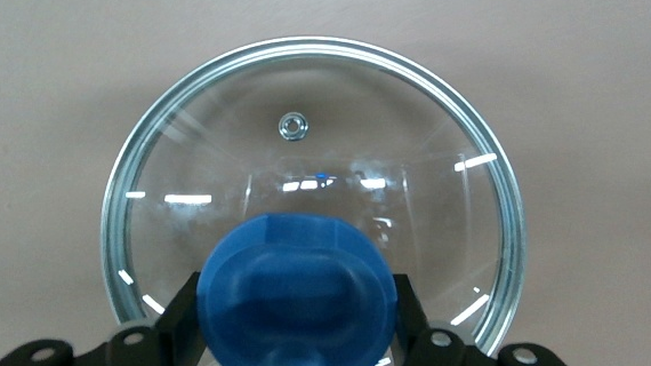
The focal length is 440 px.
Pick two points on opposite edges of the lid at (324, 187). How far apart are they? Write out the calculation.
True size ≈ 16.6 cm
Endpoints: (113, 169), (521, 205)
Apparent size = √((521 - 113)² + (205 - 169)²) = 410 px
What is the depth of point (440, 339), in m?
0.112
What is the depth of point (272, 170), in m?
0.231
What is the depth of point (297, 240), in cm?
13.2
